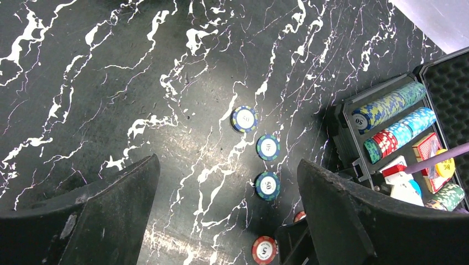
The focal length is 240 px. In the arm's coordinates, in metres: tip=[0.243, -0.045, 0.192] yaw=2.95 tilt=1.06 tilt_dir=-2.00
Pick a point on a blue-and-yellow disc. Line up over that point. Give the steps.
Blue-and-yellow disc: pixel (243, 116)
Where the gripper would land: (175, 165)
Gap right in the image ≈ 0.096 m
Gap up in the image ≈ 0.073 m
Image right, in the arm's axes = (cos(yaw), sin(yaw)) = (cos(2.95), sin(2.95)) = (-0.982, 0.190)
Image up, in the arm's axes = (-sin(yaw), cos(yaw)) = (-0.190, -0.982)
Move = gap right · image right + gap up · image up = 0.096 · (-0.982, 0.190) + 0.073 · (-0.190, -0.982) = (-0.108, -0.053) m
New position = tip + move = (0.243, -0.045) + (-0.108, -0.053) = (0.135, -0.098) m
Distance to move = √((-0.108)² + (-0.053)²) = 0.120 m
Lined up to begin with (within 0.02 m)? 0.120 ≥ 0.02, so no
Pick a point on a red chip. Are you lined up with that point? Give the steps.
Red chip: pixel (264, 245)
Where the gripper would land: (175, 165)
Gap right in the image ≈ 0.132 m
Gap up in the image ≈ -0.116 m
Image right, in the arm's axes = (cos(yaw), sin(yaw)) = (cos(2.95), sin(2.95)) = (-0.982, 0.190)
Image up, in the arm's axes = (-sin(yaw), cos(yaw)) = (-0.190, -0.982)
Move = gap right · image right + gap up · image up = 0.132 · (-0.982, 0.190) + (-0.116) · (-0.190, -0.982) = (-0.108, 0.139) m
New position = tip + move = (0.243, -0.045) + (-0.108, 0.139) = (0.135, 0.094) m
Distance to move = √((-0.108)² + 0.139²) = 0.176 m
Lined up (within 0.02 m)? 0.176 ≥ 0.02, so no
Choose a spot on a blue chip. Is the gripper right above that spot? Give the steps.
Blue chip: pixel (267, 180)
Where the gripper would land: (175, 165)
Gap right in the image ≈ 0.136 m
Gap up in the image ≈ -0.022 m
Image right, in the arm's axes = (cos(yaw), sin(yaw)) = (cos(2.95), sin(2.95)) = (-0.982, 0.190)
Image up, in the arm's axes = (-sin(yaw), cos(yaw)) = (-0.190, -0.982)
Move = gap right · image right + gap up · image up = 0.136 · (-0.982, 0.190) + (-0.022) · (-0.190, -0.982) = (-0.129, 0.047) m
New position = tip + move = (0.243, -0.045) + (-0.129, 0.047) = (0.114, 0.002) m
Distance to move = √((-0.129)² + 0.047²) = 0.137 m
Lined up (within 0.02 m)? 0.137 ≥ 0.02, so no
